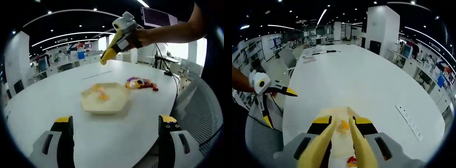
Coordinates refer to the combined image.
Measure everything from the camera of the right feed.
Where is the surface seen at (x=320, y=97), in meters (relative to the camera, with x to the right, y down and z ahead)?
(-0.117, 0.070, 0.366)

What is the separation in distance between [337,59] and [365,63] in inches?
11.83

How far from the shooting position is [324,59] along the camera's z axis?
78.4cm

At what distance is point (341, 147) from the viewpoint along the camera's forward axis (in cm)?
18.5

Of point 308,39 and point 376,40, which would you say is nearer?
point 376,40

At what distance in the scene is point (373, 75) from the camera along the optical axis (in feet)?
1.83

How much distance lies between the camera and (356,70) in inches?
23.43

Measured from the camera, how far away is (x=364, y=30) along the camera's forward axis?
2.72 meters

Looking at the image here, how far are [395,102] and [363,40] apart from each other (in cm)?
354.8

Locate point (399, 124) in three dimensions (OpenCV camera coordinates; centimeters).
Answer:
(27.1, 19.2, 24.1)

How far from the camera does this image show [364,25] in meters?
2.57

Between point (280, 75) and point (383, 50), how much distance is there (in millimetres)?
4063

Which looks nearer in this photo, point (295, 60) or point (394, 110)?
point (394, 110)

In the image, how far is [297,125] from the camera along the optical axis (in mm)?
236

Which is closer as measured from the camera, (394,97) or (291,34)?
(394,97)

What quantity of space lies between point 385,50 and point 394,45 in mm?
486

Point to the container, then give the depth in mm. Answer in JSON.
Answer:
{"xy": [337, 113], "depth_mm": 289}

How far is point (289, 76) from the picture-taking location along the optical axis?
109.5 cm

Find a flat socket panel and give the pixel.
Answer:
(409,120)
